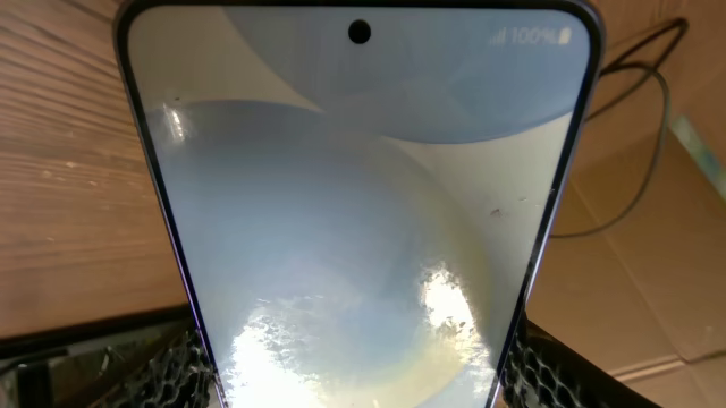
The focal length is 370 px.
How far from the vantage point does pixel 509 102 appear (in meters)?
0.061

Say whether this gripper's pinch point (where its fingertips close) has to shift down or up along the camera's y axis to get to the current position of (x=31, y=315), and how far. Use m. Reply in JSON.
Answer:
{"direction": "down", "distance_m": 0.060}

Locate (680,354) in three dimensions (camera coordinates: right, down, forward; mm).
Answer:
(654, 310, 755)

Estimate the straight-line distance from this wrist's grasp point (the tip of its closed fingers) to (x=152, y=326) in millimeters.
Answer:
452

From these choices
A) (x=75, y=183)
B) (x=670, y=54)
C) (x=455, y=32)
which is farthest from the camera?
(x=670, y=54)

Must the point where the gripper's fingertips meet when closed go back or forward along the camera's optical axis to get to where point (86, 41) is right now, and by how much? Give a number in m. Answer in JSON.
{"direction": "forward", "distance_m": 0.020}

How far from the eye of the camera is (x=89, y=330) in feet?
1.279

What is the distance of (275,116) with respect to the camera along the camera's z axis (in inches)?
2.48

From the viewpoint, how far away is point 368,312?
83 mm

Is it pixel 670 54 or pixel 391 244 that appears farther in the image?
pixel 670 54

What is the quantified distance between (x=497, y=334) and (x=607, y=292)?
0.912 m

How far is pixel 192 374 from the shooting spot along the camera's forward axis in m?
0.083

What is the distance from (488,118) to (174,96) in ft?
0.174

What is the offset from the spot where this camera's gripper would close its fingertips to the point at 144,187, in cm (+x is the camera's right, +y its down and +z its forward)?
(-12.1, -4.3, 10.8)

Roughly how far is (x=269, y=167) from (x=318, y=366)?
0.053 metres

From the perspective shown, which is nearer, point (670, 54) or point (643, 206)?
point (670, 54)

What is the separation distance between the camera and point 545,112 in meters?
0.061

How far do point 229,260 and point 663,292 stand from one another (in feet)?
3.216

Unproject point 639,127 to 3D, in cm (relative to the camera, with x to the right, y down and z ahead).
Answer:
(49.5, -13.9, 65.6)

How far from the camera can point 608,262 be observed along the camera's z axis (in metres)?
0.823

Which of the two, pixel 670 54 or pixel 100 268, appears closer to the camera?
pixel 100 268

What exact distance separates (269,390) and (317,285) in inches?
1.49

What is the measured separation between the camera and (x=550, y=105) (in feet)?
0.199

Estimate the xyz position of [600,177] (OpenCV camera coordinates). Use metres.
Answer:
(0.545, -0.063, 0.843)

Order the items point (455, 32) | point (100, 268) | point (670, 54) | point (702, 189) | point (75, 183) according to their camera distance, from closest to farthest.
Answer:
1. point (455, 32)
2. point (75, 183)
3. point (100, 268)
4. point (670, 54)
5. point (702, 189)

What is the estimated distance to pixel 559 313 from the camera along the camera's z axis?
85.9 cm

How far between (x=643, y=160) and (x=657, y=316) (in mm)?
339
